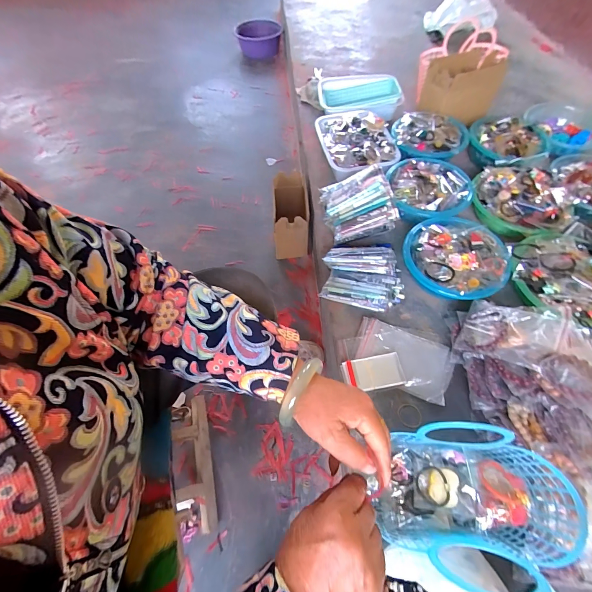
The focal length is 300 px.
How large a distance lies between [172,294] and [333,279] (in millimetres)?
444

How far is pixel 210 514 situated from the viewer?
0.650 metres

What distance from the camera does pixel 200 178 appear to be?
129.1 cm

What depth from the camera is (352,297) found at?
2.238 feet

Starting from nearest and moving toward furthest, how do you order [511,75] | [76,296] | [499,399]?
[76,296]
[499,399]
[511,75]

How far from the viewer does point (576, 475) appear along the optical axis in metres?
0.467

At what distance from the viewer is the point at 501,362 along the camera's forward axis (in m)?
0.545

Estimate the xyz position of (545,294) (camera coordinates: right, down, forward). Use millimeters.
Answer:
(526, -3, 629)

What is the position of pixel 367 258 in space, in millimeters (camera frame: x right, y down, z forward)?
(169, -88, 706)

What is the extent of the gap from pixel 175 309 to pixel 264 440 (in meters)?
0.552

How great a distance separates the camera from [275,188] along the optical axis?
1.029 metres

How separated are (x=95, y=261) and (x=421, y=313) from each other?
0.640 m

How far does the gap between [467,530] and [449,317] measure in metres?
0.396

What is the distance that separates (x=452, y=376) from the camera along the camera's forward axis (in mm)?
606

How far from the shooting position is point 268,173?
4.109ft

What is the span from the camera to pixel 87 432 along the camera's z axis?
0.699 feet

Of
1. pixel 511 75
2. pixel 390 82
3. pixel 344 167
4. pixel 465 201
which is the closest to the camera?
pixel 465 201

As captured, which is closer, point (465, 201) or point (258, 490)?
point (258, 490)

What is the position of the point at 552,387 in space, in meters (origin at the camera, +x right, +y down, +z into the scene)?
(0.430, 0.154, 0.500)

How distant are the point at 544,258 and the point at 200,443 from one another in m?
0.883

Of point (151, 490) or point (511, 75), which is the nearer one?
point (151, 490)

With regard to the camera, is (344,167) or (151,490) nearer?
(151,490)

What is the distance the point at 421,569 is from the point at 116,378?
1.403ft
